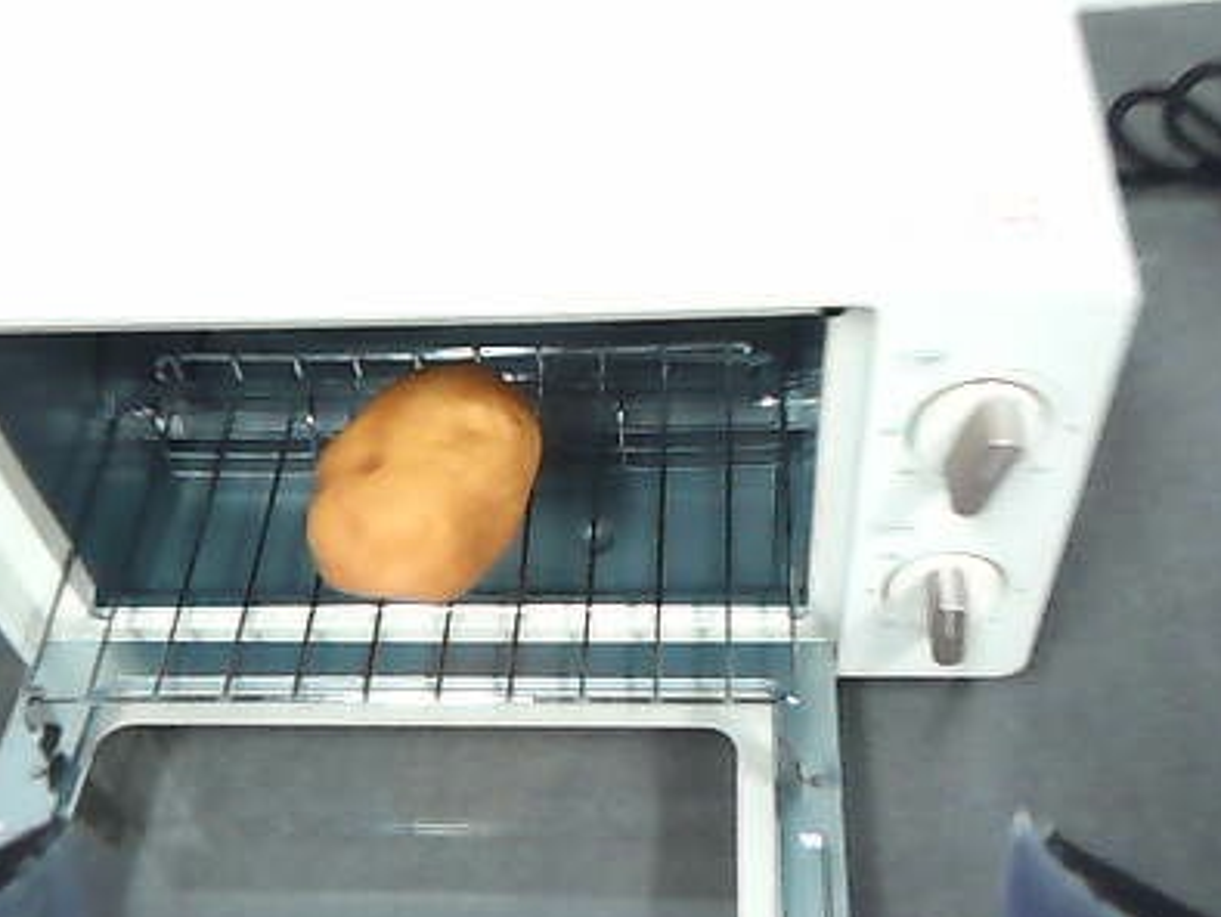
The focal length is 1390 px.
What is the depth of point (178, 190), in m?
0.398
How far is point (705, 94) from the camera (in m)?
0.408
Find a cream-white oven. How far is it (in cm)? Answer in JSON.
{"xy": [481, 94], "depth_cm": 41.6}
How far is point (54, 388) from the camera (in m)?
0.469
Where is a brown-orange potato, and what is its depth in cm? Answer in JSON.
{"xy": [426, 484], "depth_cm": 42.1}
